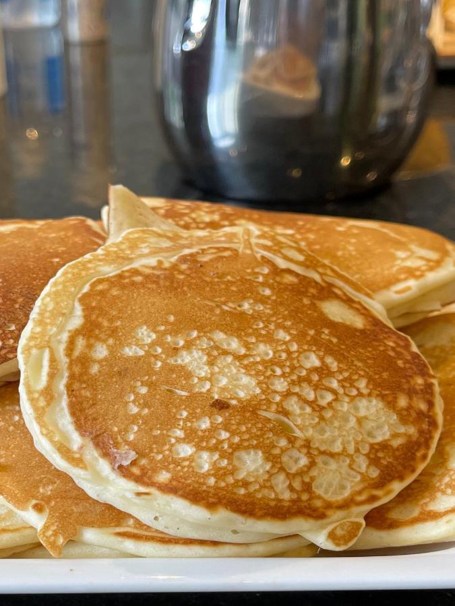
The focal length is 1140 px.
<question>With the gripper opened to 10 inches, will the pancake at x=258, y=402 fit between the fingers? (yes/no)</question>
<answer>yes</answer>
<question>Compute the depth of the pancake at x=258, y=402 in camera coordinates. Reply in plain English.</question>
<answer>11.5 inches from the camera.</answer>
